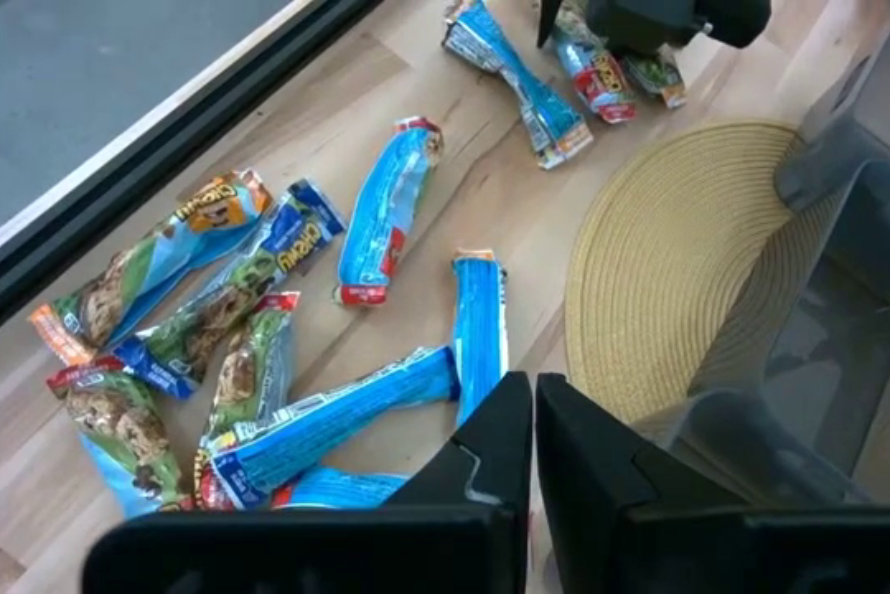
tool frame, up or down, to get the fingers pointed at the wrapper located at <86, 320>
Down.

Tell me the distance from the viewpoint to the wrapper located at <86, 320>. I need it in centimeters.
25.9 centimetres.

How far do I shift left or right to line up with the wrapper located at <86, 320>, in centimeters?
Left 20.6 centimetres.

